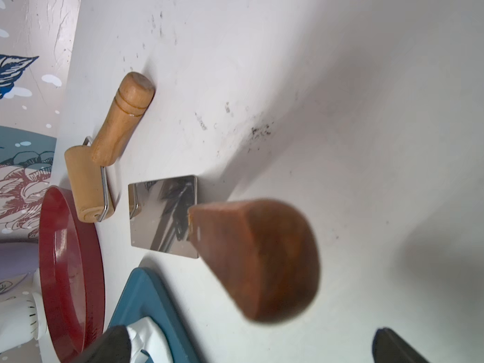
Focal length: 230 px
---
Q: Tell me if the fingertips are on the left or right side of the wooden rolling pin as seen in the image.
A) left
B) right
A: B
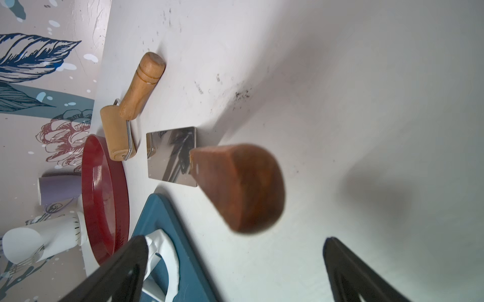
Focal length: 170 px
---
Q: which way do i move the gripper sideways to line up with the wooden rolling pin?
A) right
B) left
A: B
